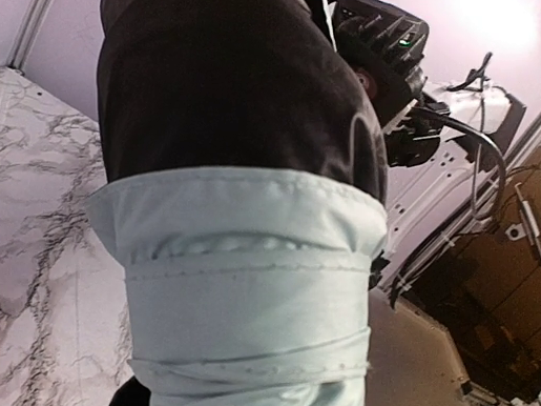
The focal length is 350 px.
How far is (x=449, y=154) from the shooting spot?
45.2cm

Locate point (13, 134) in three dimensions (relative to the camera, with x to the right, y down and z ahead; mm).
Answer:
(-378, -108, 423)

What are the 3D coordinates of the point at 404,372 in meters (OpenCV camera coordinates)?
(0.253, 0.309, 0.574)

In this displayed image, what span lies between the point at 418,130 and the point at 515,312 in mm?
3620

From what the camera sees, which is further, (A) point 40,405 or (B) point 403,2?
(B) point 403,2

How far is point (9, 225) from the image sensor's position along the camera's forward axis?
311 mm

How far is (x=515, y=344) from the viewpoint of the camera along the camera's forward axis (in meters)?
2.931

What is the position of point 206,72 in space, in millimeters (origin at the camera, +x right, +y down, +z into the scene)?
(-15, -30, 78)

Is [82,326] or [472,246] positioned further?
[472,246]

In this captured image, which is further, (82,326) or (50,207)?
(50,207)

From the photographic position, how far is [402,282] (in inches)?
30.95

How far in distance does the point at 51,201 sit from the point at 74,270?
11.1cm

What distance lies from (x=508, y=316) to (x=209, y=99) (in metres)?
3.831

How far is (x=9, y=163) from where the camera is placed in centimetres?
37.6

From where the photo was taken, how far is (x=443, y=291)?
9.345 ft

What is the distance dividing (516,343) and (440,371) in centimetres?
335.6

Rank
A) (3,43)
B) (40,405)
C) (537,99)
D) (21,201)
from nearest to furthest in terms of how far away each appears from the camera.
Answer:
(40,405), (21,201), (3,43), (537,99)

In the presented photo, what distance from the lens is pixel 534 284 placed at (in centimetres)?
265.9

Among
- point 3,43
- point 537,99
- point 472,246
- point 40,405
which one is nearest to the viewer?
point 40,405

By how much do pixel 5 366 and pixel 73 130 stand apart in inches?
16.85

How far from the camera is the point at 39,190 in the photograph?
37.9 centimetres

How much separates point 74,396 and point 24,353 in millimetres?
55

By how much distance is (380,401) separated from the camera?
467mm
